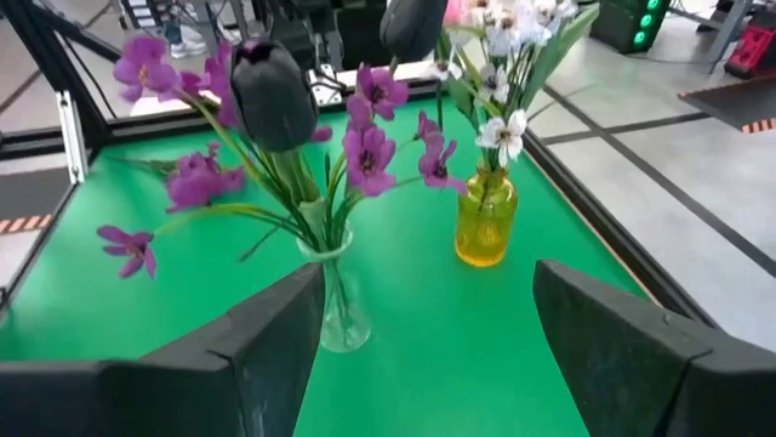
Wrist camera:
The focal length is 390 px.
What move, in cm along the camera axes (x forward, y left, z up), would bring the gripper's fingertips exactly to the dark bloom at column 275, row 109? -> 4.3, 5.3, 5.9
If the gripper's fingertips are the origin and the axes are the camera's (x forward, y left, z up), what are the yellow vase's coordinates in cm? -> 31.4, -10.0, 3.2
